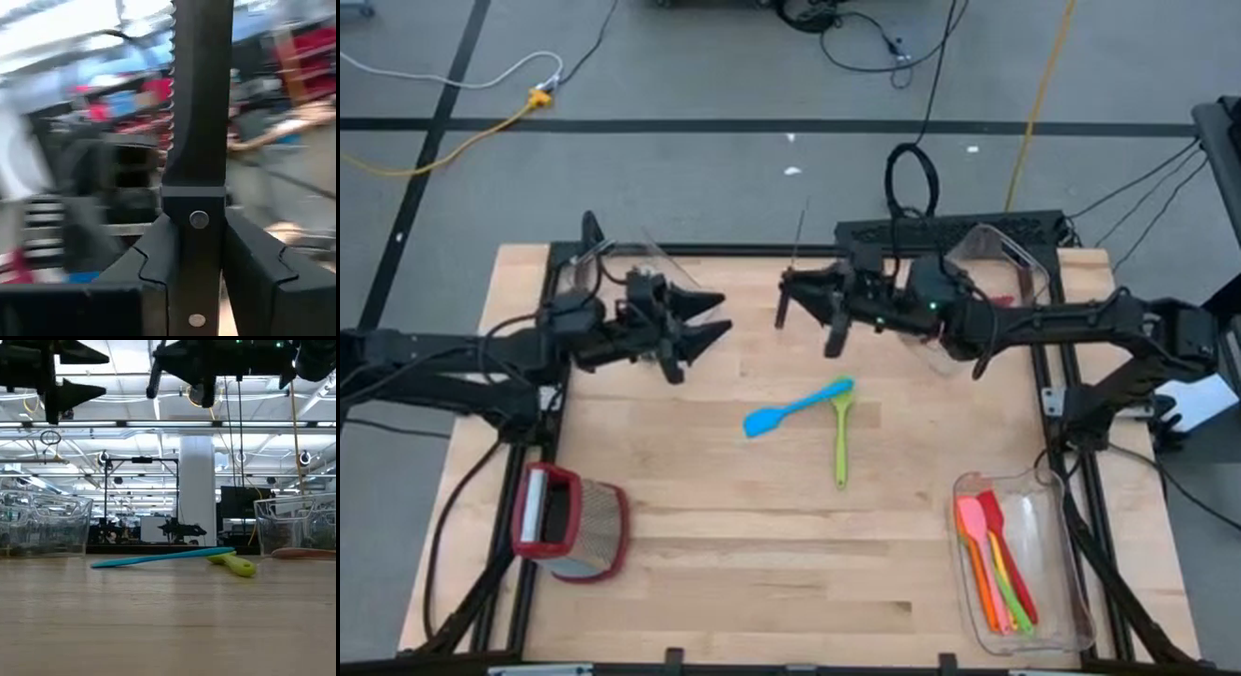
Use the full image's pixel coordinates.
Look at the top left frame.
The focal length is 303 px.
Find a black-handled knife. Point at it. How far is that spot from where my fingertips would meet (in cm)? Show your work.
Where the fingertips would meet: at (197, 221), depth ~ 10.9 cm
Black-handled knife: at (194, 140), depth ~ 8.6 cm
Ahead = object depth - fingertip depth = 8.6 - 10.9 = -2.3 cm
Right of the fingertips ~ -0.3 cm
Down from the fingertips ~ -2.7 cm
Distance = sqrt(ahead**2 + right**2 + down**2) = sqrt((-2.3)**2 + (-0.3)**2 + (-2.7)**2) = 3.6 cm
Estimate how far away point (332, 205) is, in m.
2.62
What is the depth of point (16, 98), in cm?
415.7
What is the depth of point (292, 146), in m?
4.63
